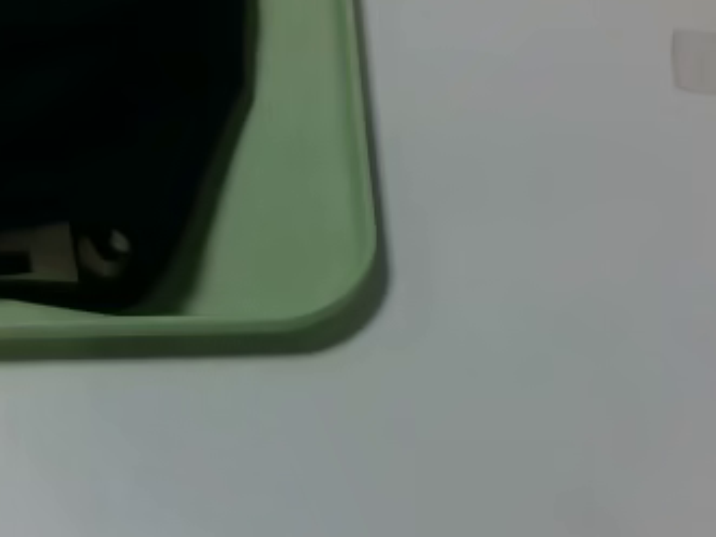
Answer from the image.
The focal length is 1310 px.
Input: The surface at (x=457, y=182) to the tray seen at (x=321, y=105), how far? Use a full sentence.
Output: The vector from the surface at (x=457, y=182) to the tray seen at (x=321, y=105) has a length of 5.2 centimetres.
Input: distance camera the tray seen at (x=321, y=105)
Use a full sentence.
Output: The camera's distance to the tray seen at (x=321, y=105) comes out to 43.8 centimetres.
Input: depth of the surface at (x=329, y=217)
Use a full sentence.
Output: The estimated depth of the surface at (x=329, y=217) from the camera is 41.2 centimetres.
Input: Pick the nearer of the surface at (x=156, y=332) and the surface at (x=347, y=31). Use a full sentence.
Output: Between the surface at (x=156, y=332) and the surface at (x=347, y=31), the one that comes first in depth is the surface at (x=156, y=332).
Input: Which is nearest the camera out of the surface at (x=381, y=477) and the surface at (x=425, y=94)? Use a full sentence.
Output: Measured from the camera, the closer of the surface at (x=381, y=477) and the surface at (x=425, y=94) is the surface at (x=381, y=477).
